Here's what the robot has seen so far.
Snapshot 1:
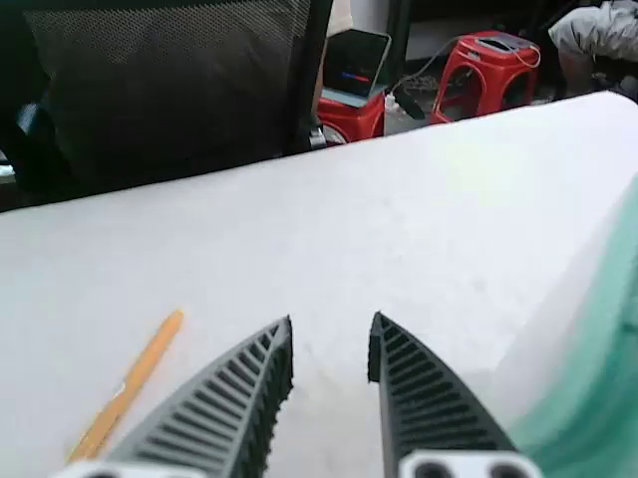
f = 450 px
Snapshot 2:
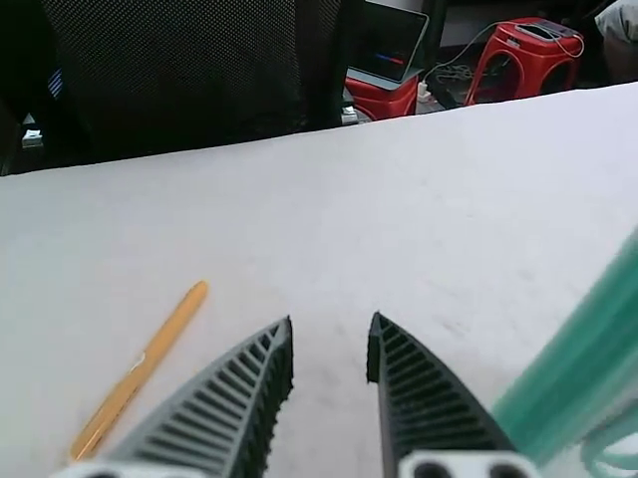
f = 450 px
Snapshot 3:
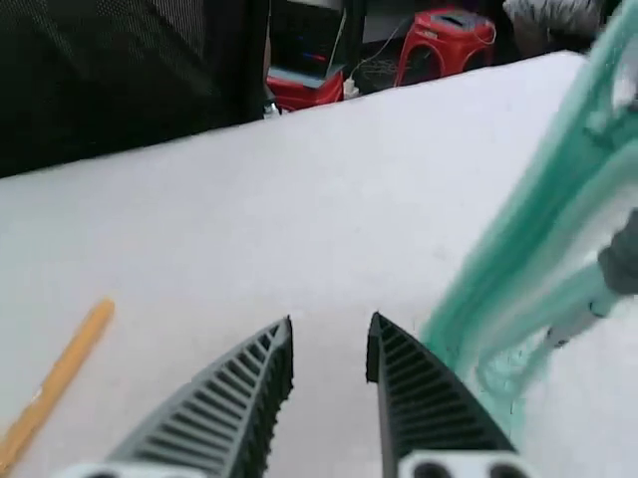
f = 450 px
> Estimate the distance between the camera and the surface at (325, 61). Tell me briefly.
It's roughly 1.201 meters from the lens.
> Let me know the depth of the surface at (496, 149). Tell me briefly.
0.425 meters or so.
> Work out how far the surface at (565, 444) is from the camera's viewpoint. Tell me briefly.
It's roughly 0.233 meters from the lens.
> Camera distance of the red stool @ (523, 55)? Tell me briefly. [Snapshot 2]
Approximately 1.628 meters.
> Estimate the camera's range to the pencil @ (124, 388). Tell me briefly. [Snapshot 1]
Estimated at 0.287 meters.
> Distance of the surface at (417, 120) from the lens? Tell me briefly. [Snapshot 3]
0.461 meters.
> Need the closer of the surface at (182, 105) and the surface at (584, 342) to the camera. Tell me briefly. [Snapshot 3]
The surface at (584, 342) is closer.
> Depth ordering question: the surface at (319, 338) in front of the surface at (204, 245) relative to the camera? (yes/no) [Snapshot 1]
yes
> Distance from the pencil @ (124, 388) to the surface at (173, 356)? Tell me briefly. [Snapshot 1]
The distance is about 0.035 meters.
